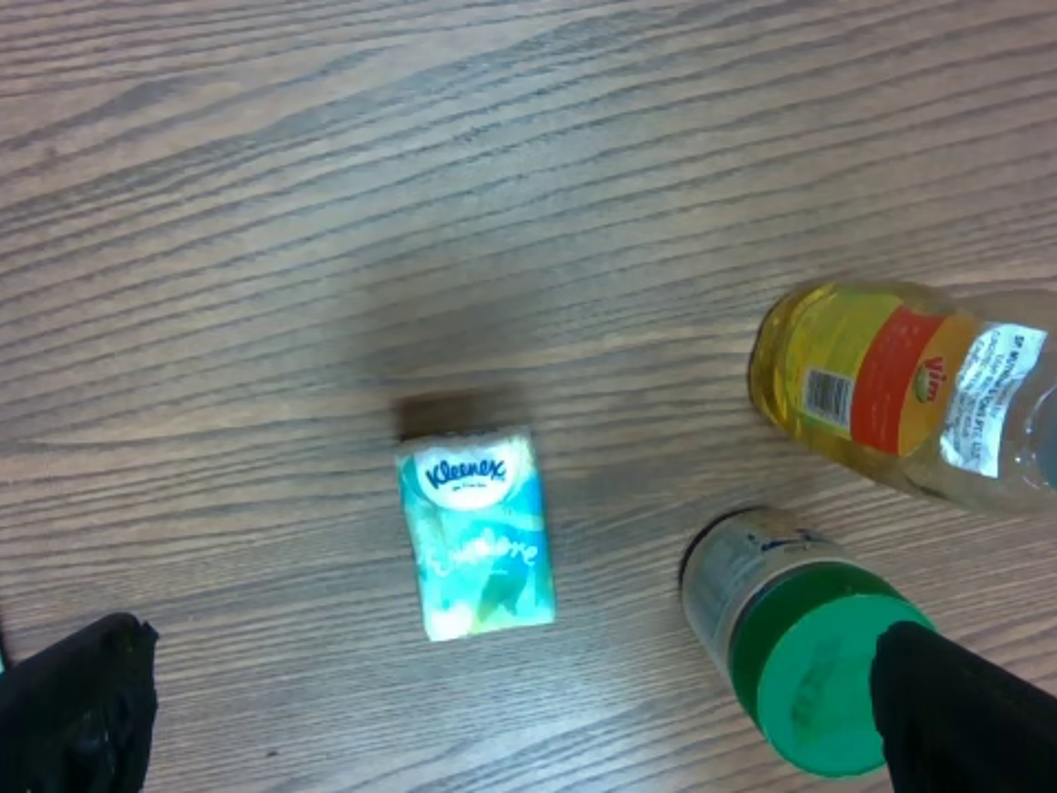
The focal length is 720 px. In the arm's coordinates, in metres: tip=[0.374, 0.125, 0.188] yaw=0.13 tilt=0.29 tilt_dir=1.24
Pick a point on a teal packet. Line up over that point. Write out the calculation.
Teal packet: pixel (472, 481)
Spot straight below the gripper: (470, 398)
Offset right in the image ~ 0.000 m
Offset up in the image ~ -0.026 m
Image right, in the arm's axes = (cos(yaw), sin(yaw)) = (cos(0.13), sin(0.13)) = (0.992, 0.130)
Image up, in the arm's axes = (-sin(yaw), cos(yaw)) = (-0.130, 0.992)
Move = offset right * image right + offset up * image up = 0.000 * (0.992, 0.130) + (-0.026) * (-0.130, 0.992) = (0.003, -0.026) m
New position = tip + move = (0.374, 0.125) + (0.003, -0.026) = (0.377, 0.099) m
Length of the move = sqrt(0.003**2 + (-0.026)**2) = 0.026 m
Lined up before the move (within 0.02 m)? 0.026 >= 0.02, so no
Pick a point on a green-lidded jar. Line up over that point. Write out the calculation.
Green-lidded jar: pixel (789, 609)
Spot straight below the gripper: (470, 398)
Offset right in the image ~ 0.099 m
Offset up in the image ~ -0.056 m
Image right, in the arm's axes = (cos(yaw), sin(yaw)) = (cos(0.13), sin(0.13)) = (0.992, 0.130)
Image up, in the arm's axes = (-sin(yaw), cos(yaw)) = (-0.130, 0.992)
Move = offset right * image right + offset up * image up = 0.099 * (0.992, 0.130) + (-0.056) * (-0.130, 0.992) = (0.105, -0.043) m
New position = tip + move = (0.374, 0.125) + (0.105, -0.043) = (0.479, 0.082) m
Length of the move = sqrt(0.105**2 + (-0.043)**2) = 0.113 m
Lined up before the move (within 0.02 m)? 0.113 >= 0.02, so no
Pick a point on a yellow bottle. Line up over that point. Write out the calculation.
Yellow bottle: pixel (985, 397)
Spot straight below the gripper: (470, 398)
Offset right in the image ~ 0.117 m
Offset up in the image ~ 0.022 m
Image right, in the arm's axes = (cos(yaw), sin(yaw)) = (cos(0.13), sin(0.13)) = (0.992, 0.130)
Image up, in the arm's axes = (-sin(yaw), cos(yaw)) = (-0.130, 0.992)
Move = offset right * image right + offset up * image up = 0.117 * (0.992, 0.130) + 0.022 * (-0.130, 0.992) = (0.113, 0.037) m
New position = tip + move = (0.374, 0.125) + (0.113, 0.037) = (0.487, 0.162) m
Length of the move = sqrt(0.113**2 + 0.037**2) = 0.119 m
Lined up before the move (within 0.02 m)? 0.119 >= 0.02, so no
